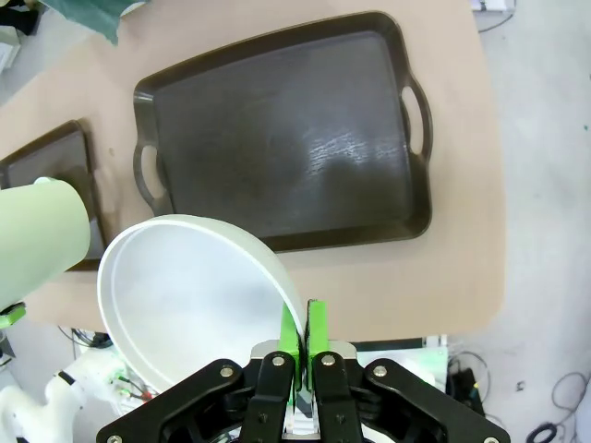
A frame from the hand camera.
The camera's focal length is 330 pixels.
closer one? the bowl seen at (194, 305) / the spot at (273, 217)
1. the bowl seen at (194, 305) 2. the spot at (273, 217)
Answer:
1. the bowl seen at (194, 305)
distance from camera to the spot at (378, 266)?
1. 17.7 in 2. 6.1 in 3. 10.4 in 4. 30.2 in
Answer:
1. 17.7 in
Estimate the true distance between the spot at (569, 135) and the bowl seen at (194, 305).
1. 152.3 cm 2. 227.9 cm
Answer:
1. 152.3 cm
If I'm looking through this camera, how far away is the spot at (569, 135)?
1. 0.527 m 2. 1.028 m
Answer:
2. 1.028 m
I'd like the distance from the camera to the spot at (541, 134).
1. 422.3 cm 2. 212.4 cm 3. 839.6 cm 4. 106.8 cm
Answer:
4. 106.8 cm
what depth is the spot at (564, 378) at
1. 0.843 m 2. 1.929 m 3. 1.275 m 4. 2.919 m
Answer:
3. 1.275 m
